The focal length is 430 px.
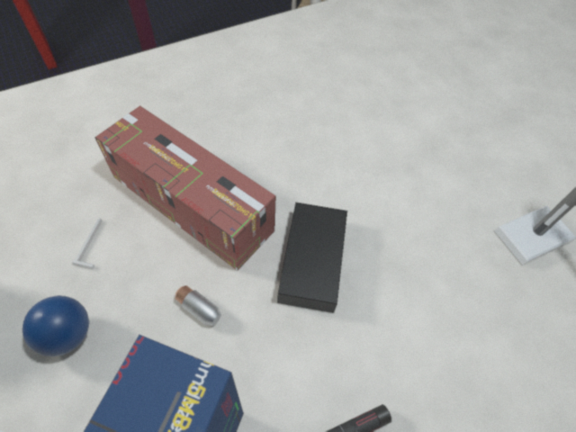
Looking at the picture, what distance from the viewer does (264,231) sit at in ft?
1.568

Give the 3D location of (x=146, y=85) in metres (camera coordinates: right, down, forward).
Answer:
(-0.211, -0.195, 0.635)

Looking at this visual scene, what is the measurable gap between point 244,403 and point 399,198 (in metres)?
0.305

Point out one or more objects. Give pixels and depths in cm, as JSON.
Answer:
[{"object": "box", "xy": [190, 185], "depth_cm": 44.8}, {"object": "plug", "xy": [198, 305], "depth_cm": 43.3}, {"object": "ball", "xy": [55, 326], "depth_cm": 38.4}]

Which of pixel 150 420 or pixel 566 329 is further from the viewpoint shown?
pixel 566 329

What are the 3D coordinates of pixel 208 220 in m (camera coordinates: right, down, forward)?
(-0.080, 0.004, 0.427)

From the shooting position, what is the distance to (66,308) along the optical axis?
1.300 ft

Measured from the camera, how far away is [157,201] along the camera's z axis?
0.492 metres

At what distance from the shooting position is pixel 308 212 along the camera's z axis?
19.38 inches

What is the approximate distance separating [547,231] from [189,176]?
422 mm

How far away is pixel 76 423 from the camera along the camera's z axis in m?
0.391

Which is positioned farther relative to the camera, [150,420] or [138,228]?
[138,228]

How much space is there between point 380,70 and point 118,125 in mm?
409

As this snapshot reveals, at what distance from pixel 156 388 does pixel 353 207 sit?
344mm

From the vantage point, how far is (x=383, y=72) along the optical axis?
2.213 feet

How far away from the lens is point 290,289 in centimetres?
44.1

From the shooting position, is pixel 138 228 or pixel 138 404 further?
pixel 138 228

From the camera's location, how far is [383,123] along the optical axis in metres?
0.614
